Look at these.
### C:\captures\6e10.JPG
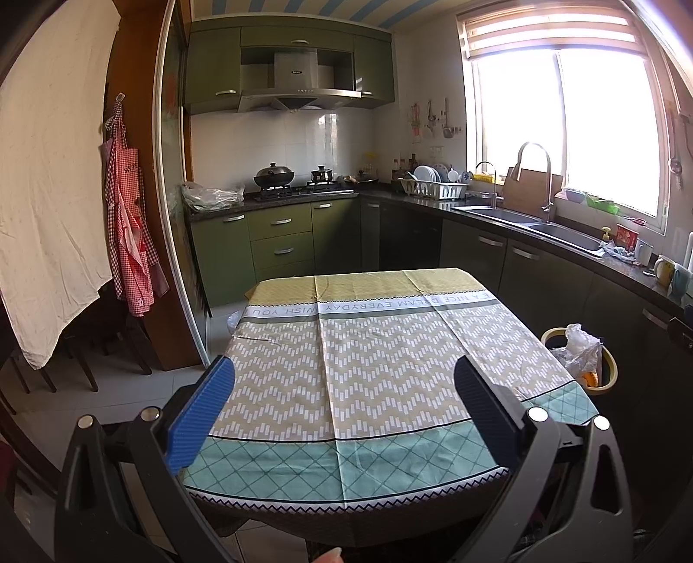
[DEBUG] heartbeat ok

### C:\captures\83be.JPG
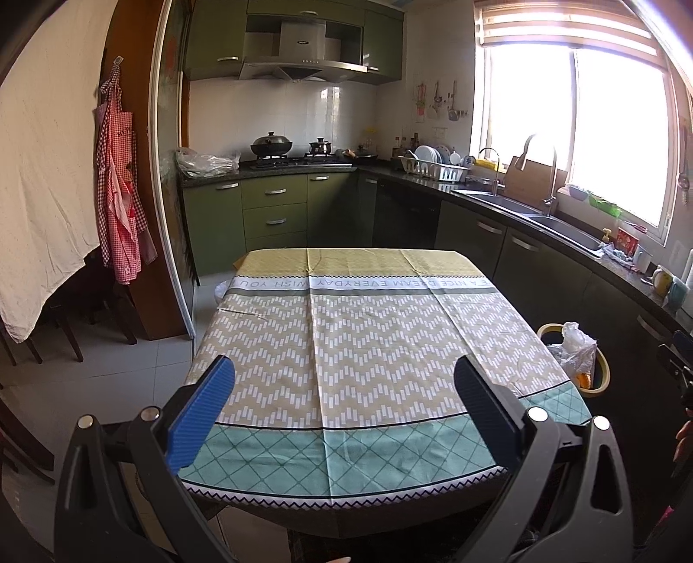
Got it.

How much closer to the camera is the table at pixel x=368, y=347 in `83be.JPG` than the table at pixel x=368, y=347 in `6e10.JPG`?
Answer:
6cm
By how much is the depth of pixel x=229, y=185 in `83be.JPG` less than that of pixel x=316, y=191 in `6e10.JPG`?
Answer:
39cm
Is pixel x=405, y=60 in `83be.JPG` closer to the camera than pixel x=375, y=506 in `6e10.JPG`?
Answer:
no
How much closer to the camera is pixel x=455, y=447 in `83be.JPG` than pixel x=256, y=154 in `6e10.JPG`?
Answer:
176cm
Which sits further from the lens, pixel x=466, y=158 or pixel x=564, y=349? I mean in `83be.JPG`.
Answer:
pixel x=466, y=158
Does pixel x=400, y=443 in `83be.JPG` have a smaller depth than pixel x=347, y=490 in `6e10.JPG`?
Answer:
no
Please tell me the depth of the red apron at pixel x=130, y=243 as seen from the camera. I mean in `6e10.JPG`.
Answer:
89cm
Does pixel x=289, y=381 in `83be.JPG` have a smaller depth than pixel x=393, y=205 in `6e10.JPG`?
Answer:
yes
